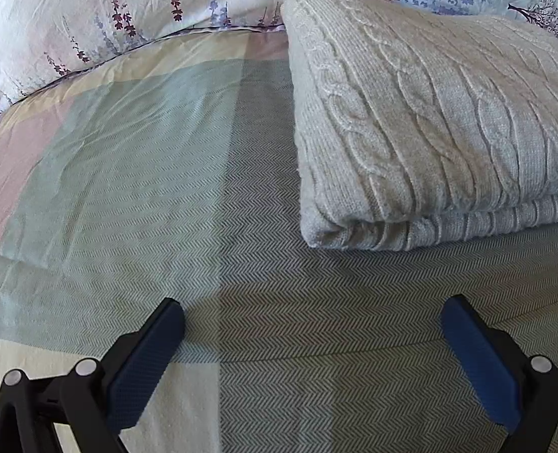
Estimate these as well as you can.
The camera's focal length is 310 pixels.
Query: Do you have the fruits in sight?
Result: No.
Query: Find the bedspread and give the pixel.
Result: (114,189)
